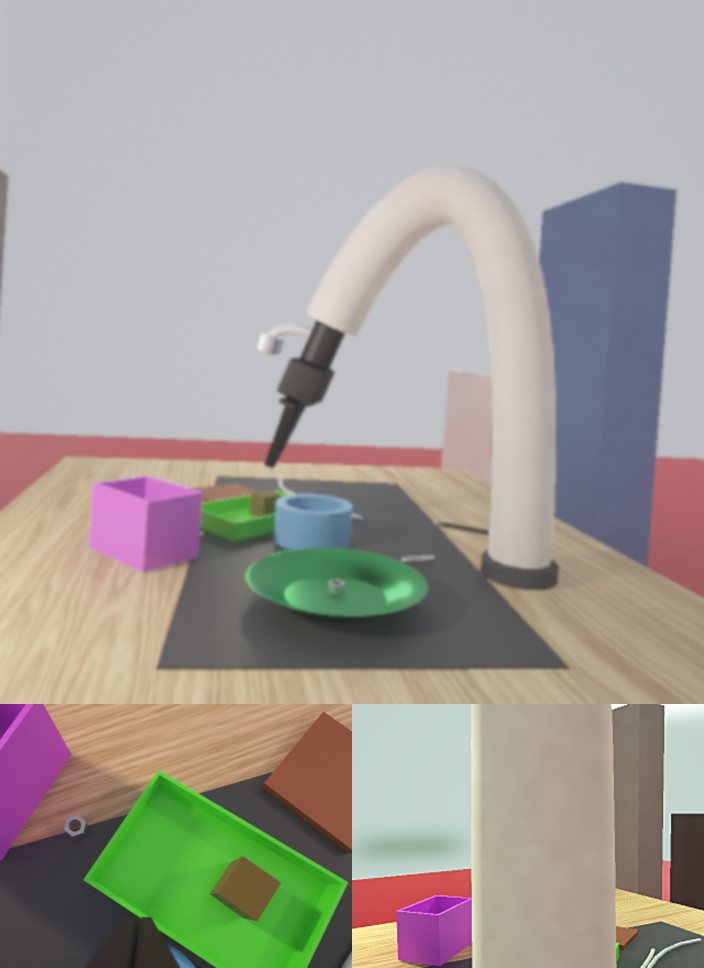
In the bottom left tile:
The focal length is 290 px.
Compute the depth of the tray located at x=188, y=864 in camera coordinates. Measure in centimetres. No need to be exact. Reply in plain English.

The tray located at x=188, y=864 sits about 24 cm away.

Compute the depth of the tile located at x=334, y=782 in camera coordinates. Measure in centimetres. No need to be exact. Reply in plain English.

The tile located at x=334, y=782 sits about 26 cm away.

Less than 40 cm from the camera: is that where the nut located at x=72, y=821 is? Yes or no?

yes

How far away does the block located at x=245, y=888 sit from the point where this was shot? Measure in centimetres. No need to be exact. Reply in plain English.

Depth: 21 cm.

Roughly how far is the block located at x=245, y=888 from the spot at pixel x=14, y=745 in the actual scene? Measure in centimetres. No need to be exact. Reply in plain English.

Just about 18 cm.

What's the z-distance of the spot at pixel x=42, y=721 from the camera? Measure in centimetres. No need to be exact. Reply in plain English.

19 cm, roughly.

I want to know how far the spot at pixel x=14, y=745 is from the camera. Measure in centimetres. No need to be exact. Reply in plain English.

Maybe 18 cm.

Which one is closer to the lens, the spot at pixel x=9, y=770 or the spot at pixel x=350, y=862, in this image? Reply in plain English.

The spot at pixel x=9, y=770 is closest.

